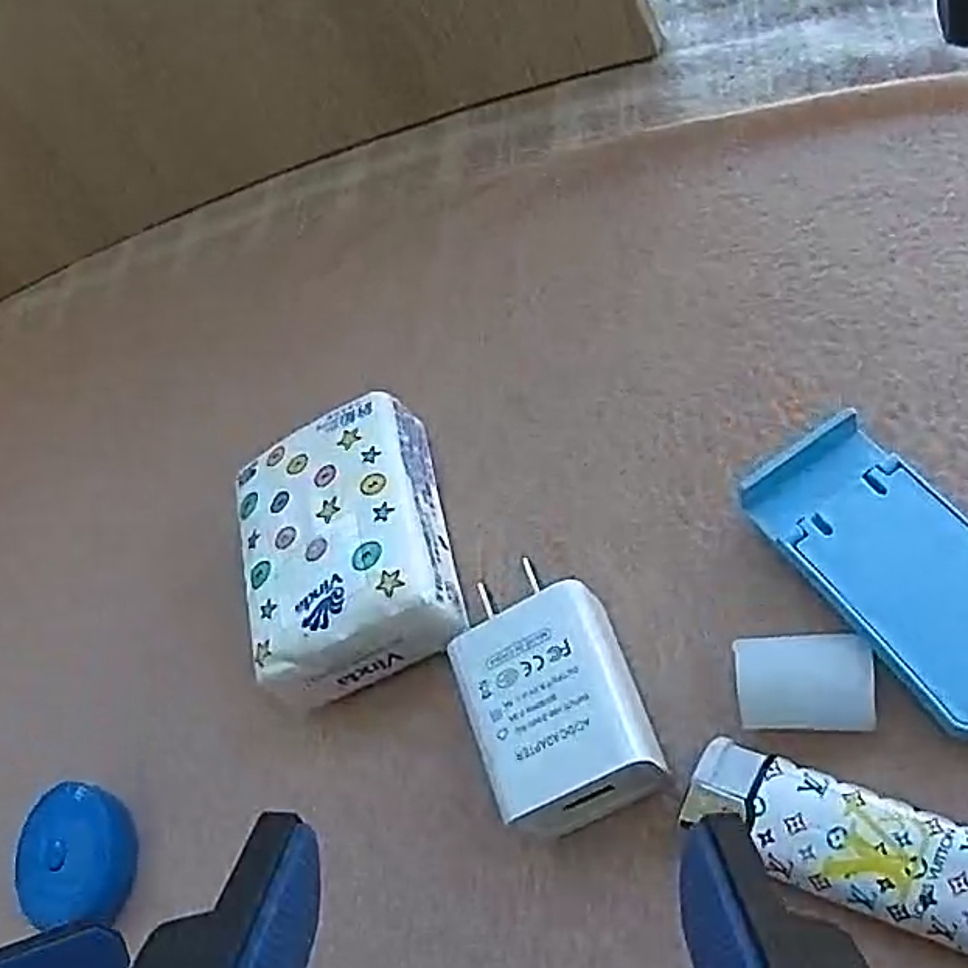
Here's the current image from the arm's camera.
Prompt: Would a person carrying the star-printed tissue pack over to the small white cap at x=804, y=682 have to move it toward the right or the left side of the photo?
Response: Right

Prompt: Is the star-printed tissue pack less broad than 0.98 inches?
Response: No

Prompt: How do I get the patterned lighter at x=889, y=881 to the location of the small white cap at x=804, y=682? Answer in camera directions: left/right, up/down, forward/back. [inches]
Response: Left by 0.5 inches, then up by 1.4 inches, then forward by 0.9 inches

